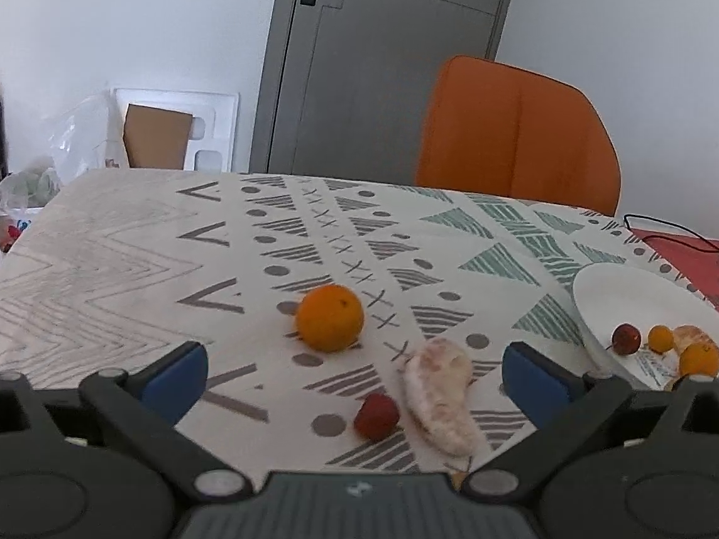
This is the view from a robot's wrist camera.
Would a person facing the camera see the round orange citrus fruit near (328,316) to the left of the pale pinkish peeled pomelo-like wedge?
no
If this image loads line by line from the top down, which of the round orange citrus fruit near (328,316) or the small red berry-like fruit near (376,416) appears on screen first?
the round orange citrus fruit
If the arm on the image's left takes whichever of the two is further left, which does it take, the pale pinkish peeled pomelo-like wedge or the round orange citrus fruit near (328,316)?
the round orange citrus fruit
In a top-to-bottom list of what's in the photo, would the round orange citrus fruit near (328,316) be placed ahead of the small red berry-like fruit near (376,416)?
yes
